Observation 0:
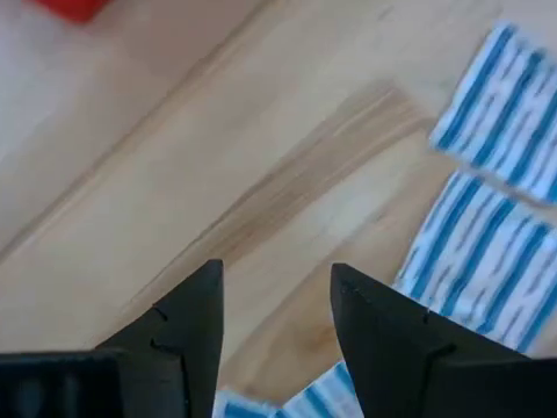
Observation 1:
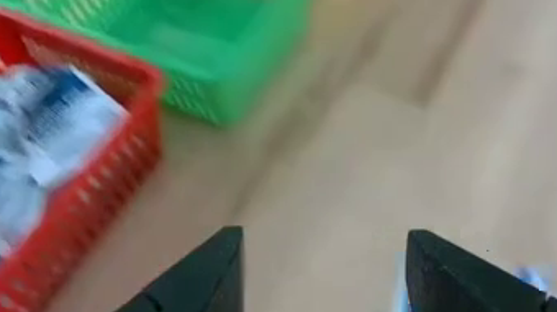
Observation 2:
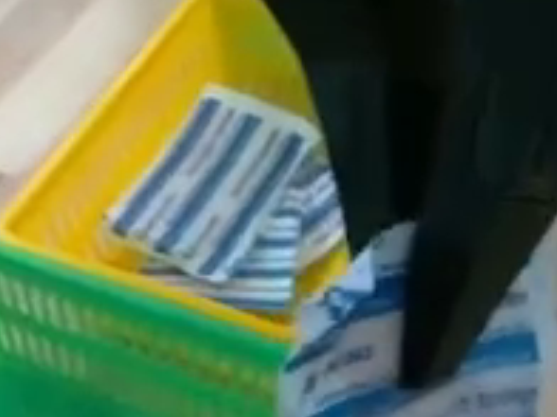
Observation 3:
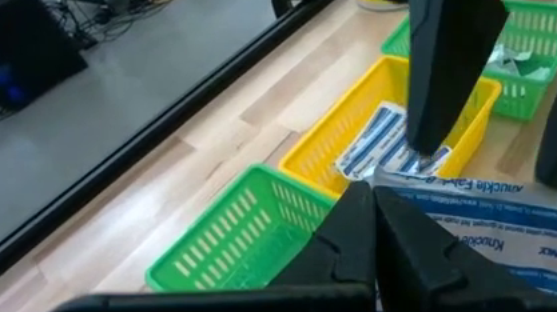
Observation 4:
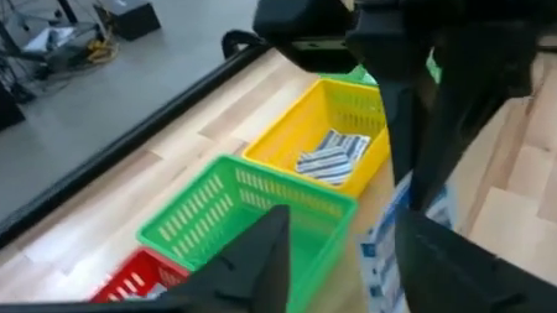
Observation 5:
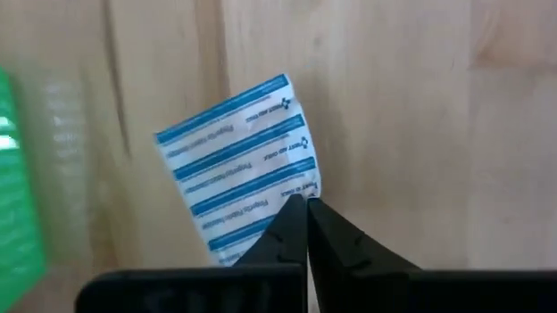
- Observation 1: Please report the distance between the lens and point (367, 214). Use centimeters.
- 24.8 centimeters
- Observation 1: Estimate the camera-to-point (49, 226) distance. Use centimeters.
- 20.4 centimeters
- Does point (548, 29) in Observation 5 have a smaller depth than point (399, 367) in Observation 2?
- yes
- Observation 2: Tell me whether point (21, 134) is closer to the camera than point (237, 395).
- no
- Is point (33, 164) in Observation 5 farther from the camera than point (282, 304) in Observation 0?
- no
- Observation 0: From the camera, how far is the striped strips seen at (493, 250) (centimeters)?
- 16.2 centimeters
